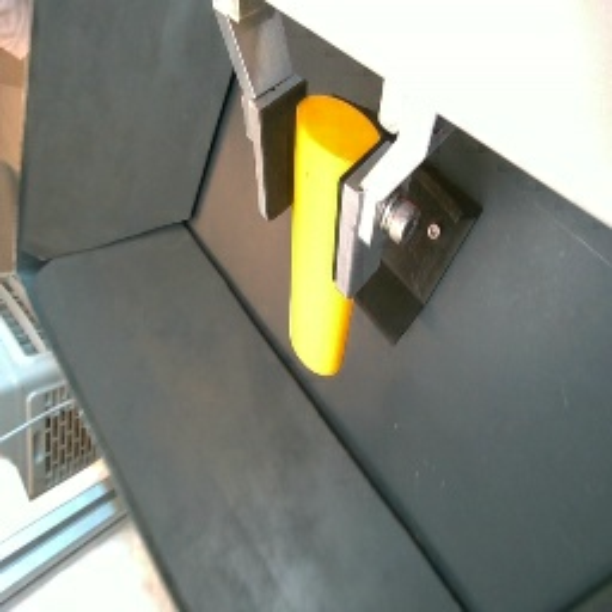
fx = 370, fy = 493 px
- closer one (the spot at pixel 22,577, the spot at pixel 147,228): the spot at pixel 22,577
- est. distance the spot at pixel 142,431 to the spot at pixel 247,455: 12.6 centimeters
- the spot at pixel 144,307/the spot at pixel 297,546 farther from lens: the spot at pixel 144,307
- distance between the spot at pixel 49,584 and the spot at pixel 147,228: 33.2 centimeters
- the spot at pixel 247,455 z distance from camera: 40.8 centimeters
- dist the spot at pixel 297,546 to the spot at pixel 22,577: 27.8 centimeters
